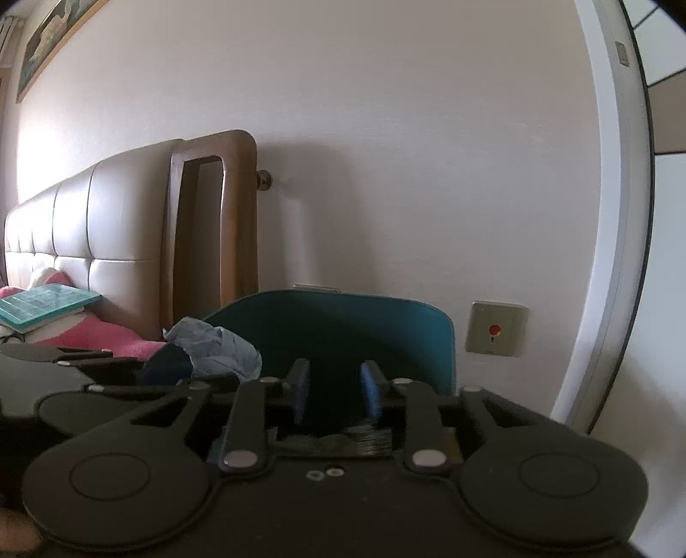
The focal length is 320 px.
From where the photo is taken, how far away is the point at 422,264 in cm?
44.8

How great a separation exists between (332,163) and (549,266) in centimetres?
35.0

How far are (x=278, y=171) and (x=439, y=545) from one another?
506 mm

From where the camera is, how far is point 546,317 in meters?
0.41

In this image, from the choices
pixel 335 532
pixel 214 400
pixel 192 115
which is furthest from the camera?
pixel 192 115

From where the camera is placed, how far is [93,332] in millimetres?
436

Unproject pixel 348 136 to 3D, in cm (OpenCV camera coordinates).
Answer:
(0.7, -22.9, 41.9)

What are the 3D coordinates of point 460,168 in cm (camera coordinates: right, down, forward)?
(15.9, -17.2, 38.7)

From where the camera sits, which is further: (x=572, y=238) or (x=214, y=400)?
(x=572, y=238)

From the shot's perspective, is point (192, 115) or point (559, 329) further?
point (192, 115)

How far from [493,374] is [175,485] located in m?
0.51

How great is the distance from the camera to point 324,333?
1.205ft

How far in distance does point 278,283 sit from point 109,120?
2.073ft

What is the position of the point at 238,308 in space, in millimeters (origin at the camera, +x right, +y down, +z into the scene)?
(-110, 14, 320)

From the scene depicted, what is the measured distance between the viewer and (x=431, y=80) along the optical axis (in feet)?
1.16

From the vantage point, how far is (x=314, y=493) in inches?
1.89

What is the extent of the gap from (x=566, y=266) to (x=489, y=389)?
9.17 inches

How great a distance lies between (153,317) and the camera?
498 millimetres

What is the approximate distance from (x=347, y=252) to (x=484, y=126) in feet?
0.90

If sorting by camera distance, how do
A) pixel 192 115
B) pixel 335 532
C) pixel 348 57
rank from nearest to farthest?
1. pixel 335 532
2. pixel 348 57
3. pixel 192 115

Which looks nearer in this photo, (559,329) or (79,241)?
(559,329)

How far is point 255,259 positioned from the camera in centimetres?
45.3

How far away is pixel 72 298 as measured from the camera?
0.47 meters
